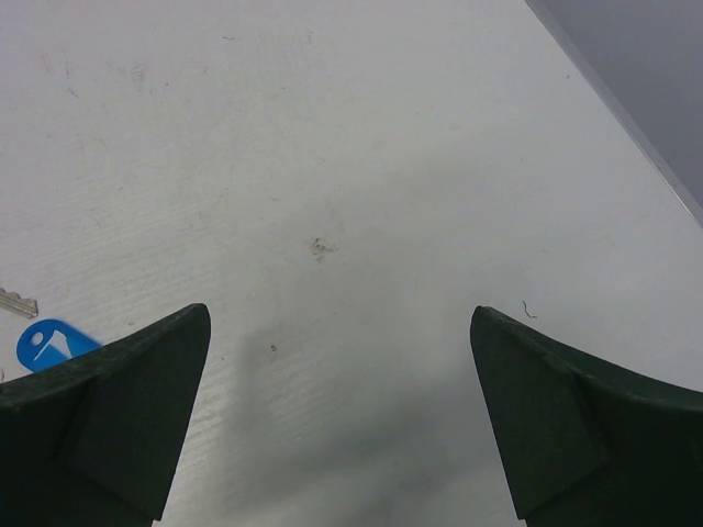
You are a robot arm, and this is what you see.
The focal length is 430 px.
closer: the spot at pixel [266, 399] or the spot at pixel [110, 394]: spot at pixel [110, 394]
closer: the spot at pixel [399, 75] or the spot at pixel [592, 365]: spot at pixel [592, 365]
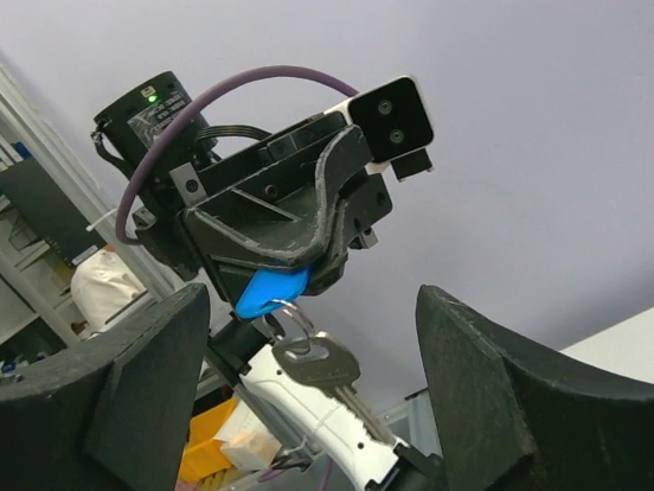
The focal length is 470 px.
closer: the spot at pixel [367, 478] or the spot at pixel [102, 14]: spot at pixel [367, 478]
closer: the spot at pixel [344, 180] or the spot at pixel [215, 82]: spot at pixel [344, 180]
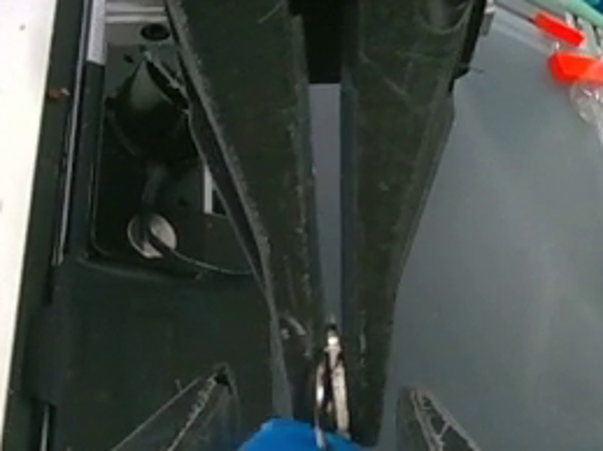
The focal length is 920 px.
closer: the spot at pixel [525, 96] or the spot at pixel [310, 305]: spot at pixel [310, 305]
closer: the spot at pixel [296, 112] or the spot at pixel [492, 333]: spot at pixel [296, 112]
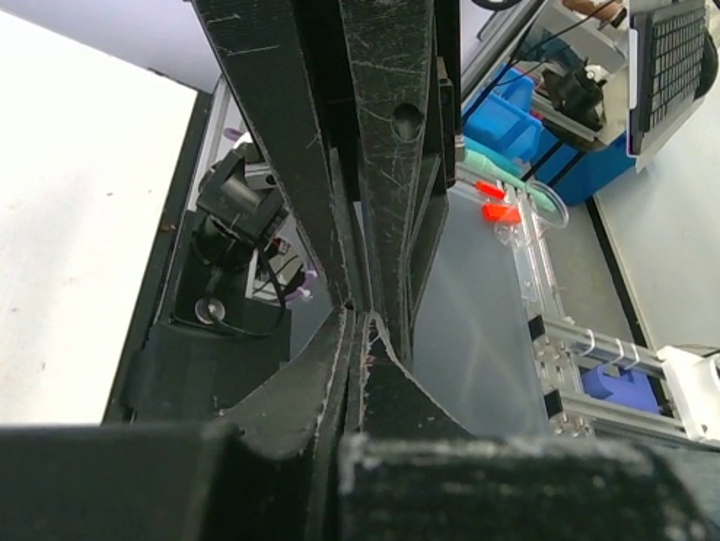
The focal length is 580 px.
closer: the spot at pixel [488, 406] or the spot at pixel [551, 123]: spot at pixel [488, 406]
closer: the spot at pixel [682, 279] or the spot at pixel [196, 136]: spot at pixel [196, 136]
